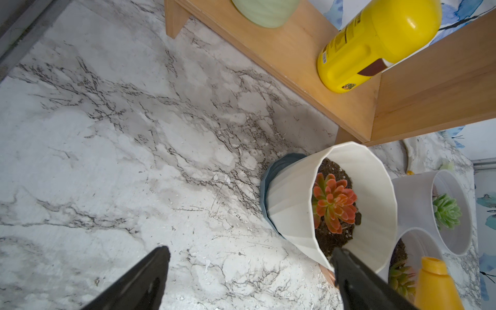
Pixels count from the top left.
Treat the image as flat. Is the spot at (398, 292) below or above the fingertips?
Below.

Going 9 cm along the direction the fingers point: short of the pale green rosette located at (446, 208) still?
Yep.

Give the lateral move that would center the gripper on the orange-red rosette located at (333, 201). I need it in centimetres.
Right 9.6 cm.

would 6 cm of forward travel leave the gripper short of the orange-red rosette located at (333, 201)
Yep.

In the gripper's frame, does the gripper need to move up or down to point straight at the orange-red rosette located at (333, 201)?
Down.

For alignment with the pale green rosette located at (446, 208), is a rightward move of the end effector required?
Yep.

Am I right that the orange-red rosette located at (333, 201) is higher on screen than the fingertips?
Yep.

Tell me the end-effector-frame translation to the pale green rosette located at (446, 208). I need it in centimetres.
Right 32.9 cm, down 11.4 cm and forward 16.1 cm.

